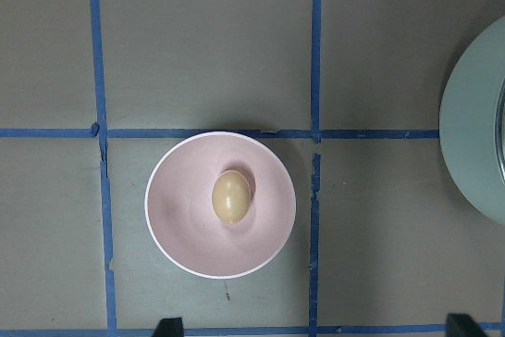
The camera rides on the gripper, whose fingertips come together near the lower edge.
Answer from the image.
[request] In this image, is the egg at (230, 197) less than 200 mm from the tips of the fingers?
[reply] No
